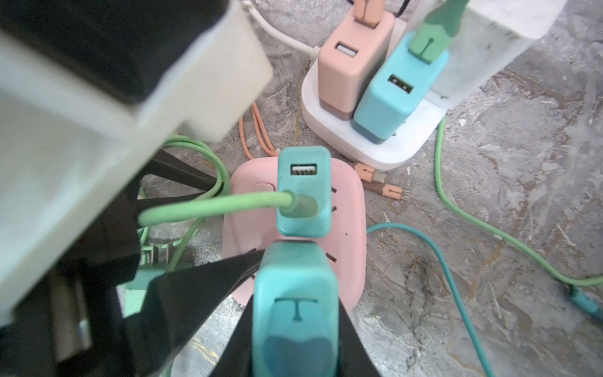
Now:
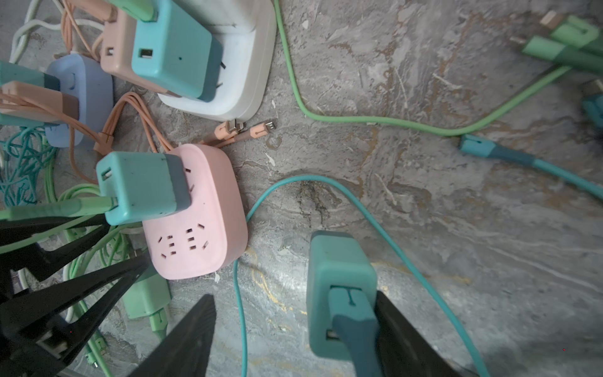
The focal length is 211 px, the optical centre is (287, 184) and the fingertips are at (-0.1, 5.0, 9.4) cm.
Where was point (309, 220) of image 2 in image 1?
[411, 298]
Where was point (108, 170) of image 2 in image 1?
[307, 165]
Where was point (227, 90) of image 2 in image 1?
[397, 143]
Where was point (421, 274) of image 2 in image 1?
out of view
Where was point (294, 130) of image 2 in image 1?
[423, 206]
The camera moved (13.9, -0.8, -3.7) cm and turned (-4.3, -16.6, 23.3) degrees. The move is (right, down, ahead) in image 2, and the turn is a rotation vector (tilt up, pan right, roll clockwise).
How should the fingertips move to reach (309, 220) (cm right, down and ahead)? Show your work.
In image 1: (411, 298)
Lens distortion: small
With the camera's turn undone = (411, 298) rotated by (4.3, 16.6, -23.3) degrees = (552, 222)
Shift in x = 552 - 309 = 243 px
Pixels from centre = 552 - 287 = 265 px
Depth = (focal length * move right - pixels from centre * move ahead) / shift = (211 * 13.9 - 265 * (-3.7)) / 243 = (2932.9 - (-980.5)) / 243 = 3913.4 / 243 = 16.1 cm
Right of the camera = (x - centre x) * depth / focal length = (309 - 287) * 16.1 / 211 = 1.7 cm
Down from the camera = (y - centre y) * depth / focal length = (220 - 184) * 16.1 / 211 = 2.7 cm
Offset = (right, down, depth) - fingertips = (1.7, 2.7, 16.1) - (-0.1, 5.0, 9.4) = (1.8, -2.3, 6.7) cm
Would closing now pinch that exact spot? no
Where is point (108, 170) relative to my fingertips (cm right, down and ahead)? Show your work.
In image 1: (307, 165)
Lens distortion: small
With the camera's turn undone = (307, 165) rotated by (4.3, 16.6, -23.3) degrees = (358, 128)
Shift in x = 358 - 108 = 250 px
Pixels from centre = 358 - 287 = 71 px
Depth = (focal length * move right - pixels from centre * move ahead) / shift = (211 * 13.9 - 71 * (-3.7)) / 250 = (2932.9 - (-262.7)) / 250 = 3195.6 / 250 = 12.8 cm
Right of the camera = (x - centre x) * depth / focal length = (108 - 287) * 12.8 / 211 = -10.9 cm
Down from the camera = (y - centre y) * depth / focal length = (170 - 184) * 12.8 / 211 = -0.8 cm
Offset = (right, down, depth) - fingertips = (-10.9, -0.8, 12.8) - (-0.1, 5.0, 9.4) = (-10.8, -5.8, 3.4) cm
Would closing now pinch that exact spot? no
